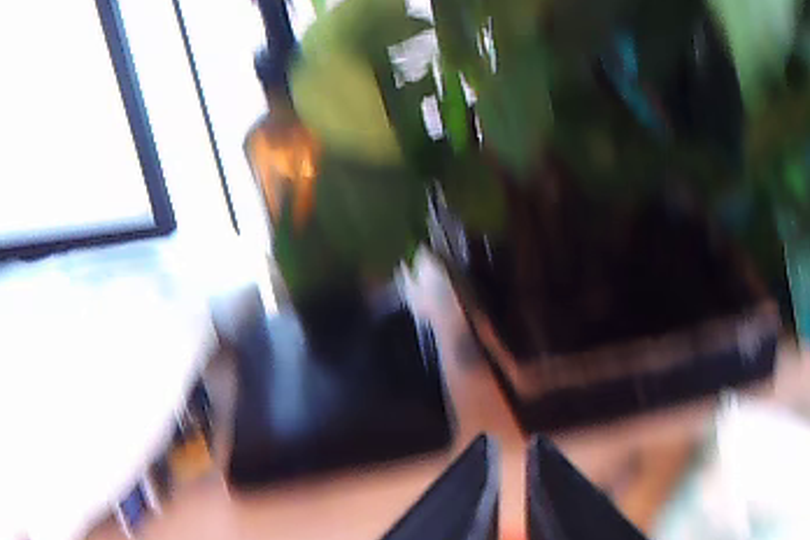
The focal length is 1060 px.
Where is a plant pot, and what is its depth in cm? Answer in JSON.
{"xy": [652, 354], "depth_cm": 44.1}
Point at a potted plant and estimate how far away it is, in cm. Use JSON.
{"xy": [683, 29], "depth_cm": 37.4}
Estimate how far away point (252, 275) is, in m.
0.553
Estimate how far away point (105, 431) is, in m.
0.444
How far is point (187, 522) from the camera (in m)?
0.441
